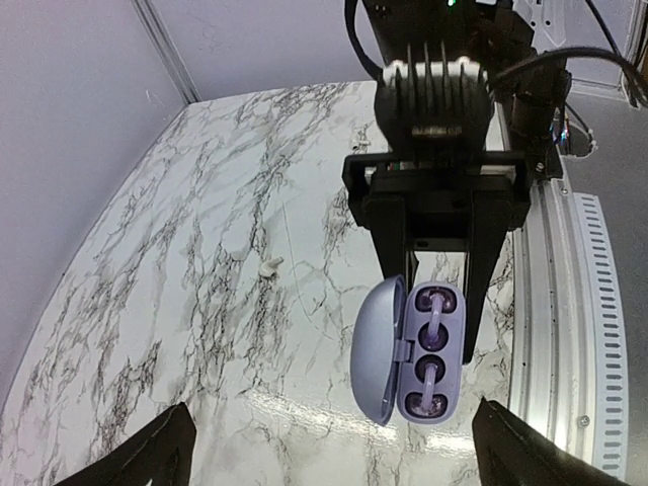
How far from the camera would you say the point at [304, 155] is? Measure in cm. Digits only. 50.7
Is the point at [501, 351] in excess of 50 cm from the lens? no
If I drew a straight line from the point at [345, 94] to the point at [80, 266], how long would it be? Measure in cm. Digits only. 58.1
